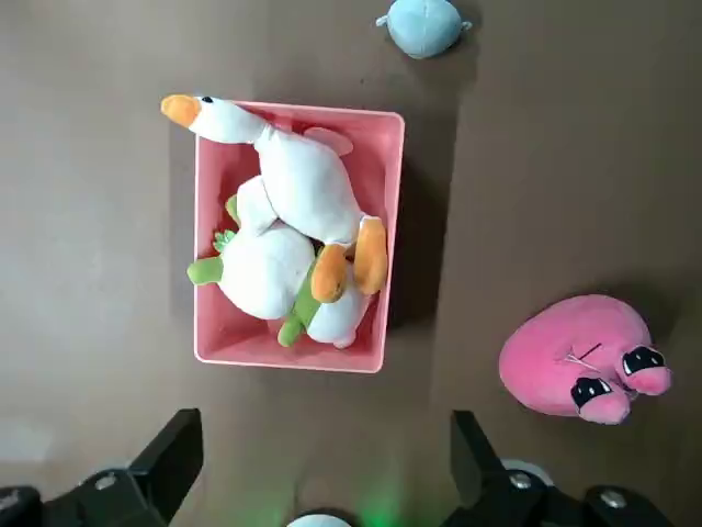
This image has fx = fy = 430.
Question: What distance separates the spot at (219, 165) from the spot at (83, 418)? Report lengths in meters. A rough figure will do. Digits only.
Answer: 0.46

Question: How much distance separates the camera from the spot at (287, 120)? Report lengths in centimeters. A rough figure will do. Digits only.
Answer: 55

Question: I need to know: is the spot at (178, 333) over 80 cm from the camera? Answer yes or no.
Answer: no

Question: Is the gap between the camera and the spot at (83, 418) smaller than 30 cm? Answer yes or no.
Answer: no

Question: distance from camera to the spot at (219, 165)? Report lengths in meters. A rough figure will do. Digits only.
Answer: 0.54

